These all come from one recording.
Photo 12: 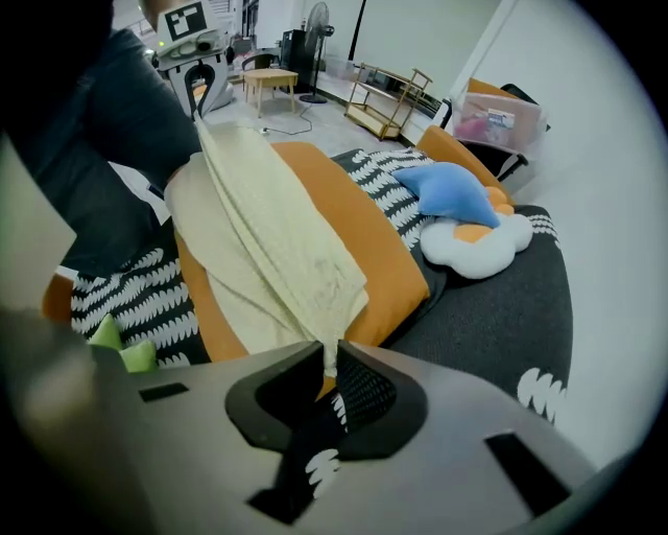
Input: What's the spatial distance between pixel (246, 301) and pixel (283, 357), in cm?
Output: 9.2
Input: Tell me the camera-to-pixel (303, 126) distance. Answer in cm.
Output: 126.4
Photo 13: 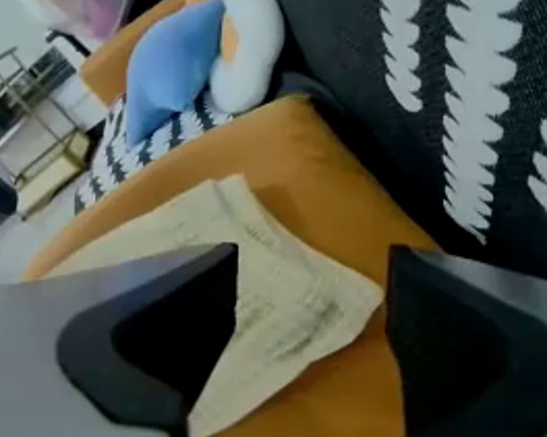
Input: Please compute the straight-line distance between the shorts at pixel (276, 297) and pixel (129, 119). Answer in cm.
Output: 58.6
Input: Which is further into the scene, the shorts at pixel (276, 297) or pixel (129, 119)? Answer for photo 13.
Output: pixel (129, 119)
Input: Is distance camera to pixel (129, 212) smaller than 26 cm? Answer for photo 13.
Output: No
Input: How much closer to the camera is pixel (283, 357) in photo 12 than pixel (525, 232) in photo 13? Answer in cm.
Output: 7.3
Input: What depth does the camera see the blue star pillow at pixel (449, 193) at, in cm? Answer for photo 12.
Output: 35.1
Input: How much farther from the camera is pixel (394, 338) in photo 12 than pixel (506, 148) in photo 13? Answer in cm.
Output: 16.4
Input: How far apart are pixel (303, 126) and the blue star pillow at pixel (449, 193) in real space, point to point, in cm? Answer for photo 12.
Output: 161.1
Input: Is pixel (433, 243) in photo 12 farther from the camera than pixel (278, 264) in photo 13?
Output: Yes
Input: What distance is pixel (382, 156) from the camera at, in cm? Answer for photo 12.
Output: 55.0
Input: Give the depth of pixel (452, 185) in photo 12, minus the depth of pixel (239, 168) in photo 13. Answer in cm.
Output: 5.2
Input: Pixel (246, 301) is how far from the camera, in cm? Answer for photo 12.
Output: 14.6
